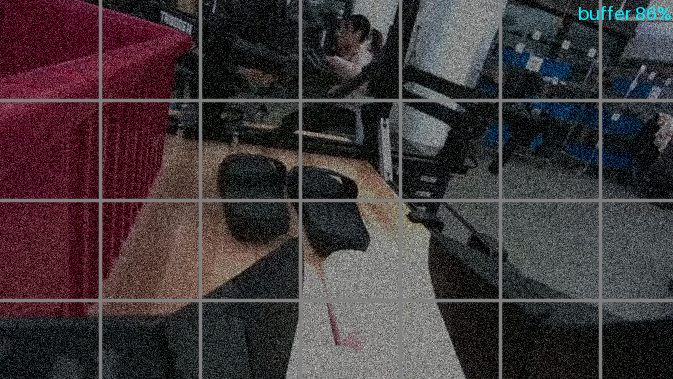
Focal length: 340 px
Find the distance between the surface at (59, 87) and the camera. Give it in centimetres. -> 13.8
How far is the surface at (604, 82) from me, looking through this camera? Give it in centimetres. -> 445.5
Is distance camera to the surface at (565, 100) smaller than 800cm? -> Yes.
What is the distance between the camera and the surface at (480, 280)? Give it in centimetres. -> 7.6
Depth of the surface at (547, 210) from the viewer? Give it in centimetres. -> 325.5
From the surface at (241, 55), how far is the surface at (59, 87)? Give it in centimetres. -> 51.4
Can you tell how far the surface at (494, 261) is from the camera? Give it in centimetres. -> 8.5
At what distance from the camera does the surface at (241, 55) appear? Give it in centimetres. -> 60.6
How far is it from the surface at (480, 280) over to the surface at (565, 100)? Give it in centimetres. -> 545.7
